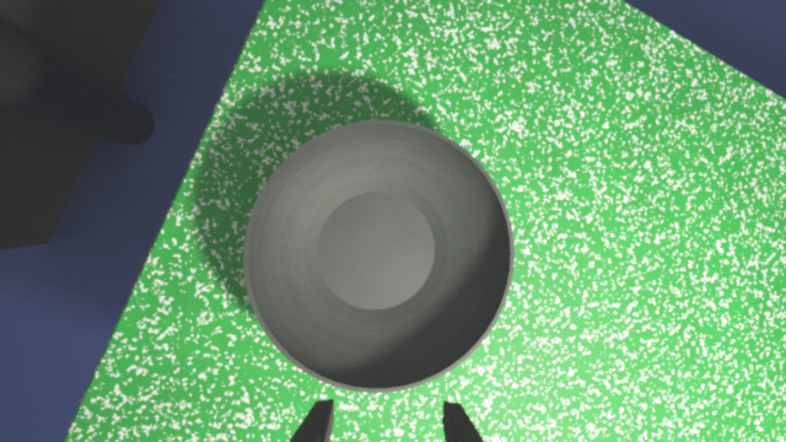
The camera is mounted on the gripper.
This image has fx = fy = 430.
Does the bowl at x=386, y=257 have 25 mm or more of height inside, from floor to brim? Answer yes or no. Yes
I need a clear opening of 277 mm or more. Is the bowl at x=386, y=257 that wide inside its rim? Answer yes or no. No
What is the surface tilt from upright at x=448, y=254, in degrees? 62 degrees
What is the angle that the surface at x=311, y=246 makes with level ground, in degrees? 26 degrees
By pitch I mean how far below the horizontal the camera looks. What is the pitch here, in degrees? 80 degrees
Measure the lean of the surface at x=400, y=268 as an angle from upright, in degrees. 90 degrees
